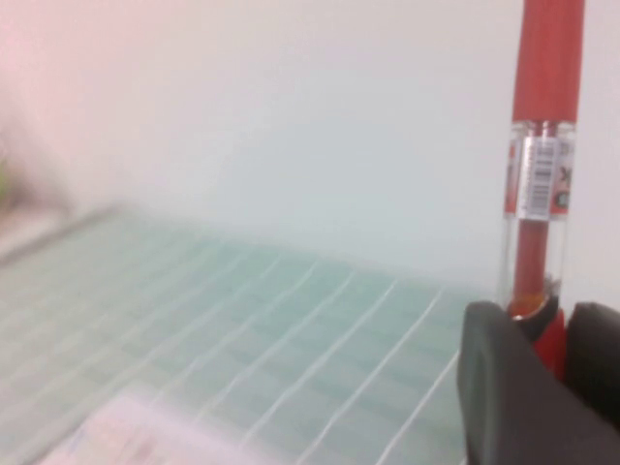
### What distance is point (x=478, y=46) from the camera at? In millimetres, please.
466mm

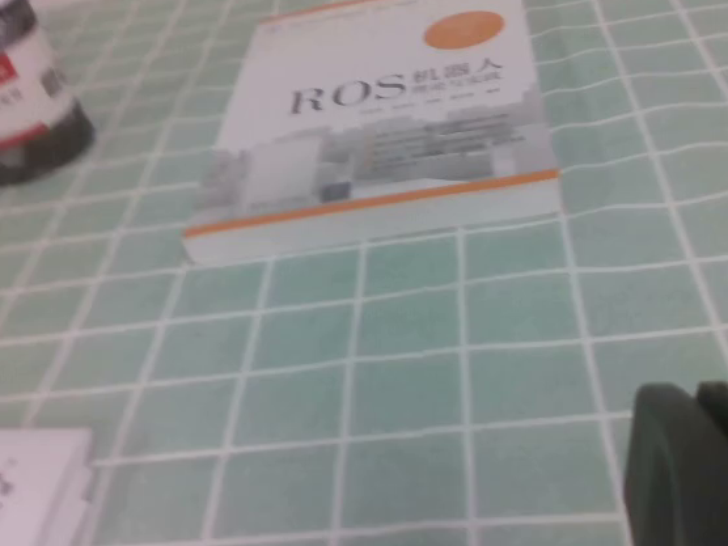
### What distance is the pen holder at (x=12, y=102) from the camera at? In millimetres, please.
489mm

